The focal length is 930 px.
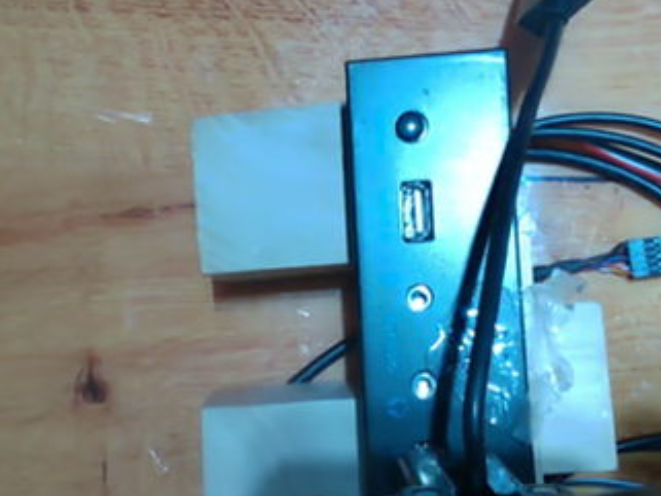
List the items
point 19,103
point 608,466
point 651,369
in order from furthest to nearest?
point 19,103 → point 651,369 → point 608,466

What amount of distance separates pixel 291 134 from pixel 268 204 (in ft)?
0.071

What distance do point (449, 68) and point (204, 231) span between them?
86mm

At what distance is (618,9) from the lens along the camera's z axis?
325 mm

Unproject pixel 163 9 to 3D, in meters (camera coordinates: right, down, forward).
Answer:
(-0.060, -0.086, 0.335)

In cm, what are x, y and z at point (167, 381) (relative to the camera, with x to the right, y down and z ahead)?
(-5.7, 4.7, 32.2)

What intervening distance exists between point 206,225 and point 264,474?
0.074 meters

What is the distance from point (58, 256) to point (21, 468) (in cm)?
7.6

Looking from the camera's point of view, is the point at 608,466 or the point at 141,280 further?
the point at 141,280

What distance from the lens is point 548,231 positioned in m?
0.320

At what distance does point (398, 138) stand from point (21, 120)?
0.160m

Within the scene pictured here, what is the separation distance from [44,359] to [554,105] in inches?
7.82

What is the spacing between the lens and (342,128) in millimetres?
270

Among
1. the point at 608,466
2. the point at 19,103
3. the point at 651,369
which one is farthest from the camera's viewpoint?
the point at 19,103

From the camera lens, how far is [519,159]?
0.237m

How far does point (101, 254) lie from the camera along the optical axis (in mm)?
328

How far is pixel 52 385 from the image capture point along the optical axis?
0.325 meters

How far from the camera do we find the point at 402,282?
9.37 inches

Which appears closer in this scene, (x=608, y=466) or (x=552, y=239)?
(x=608, y=466)

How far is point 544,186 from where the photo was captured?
1.054ft

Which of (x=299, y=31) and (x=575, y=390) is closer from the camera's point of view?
(x=575, y=390)

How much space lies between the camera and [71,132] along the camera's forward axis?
1.092 ft

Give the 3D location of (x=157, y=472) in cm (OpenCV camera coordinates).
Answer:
(-6.0, 7.8, 32.0)
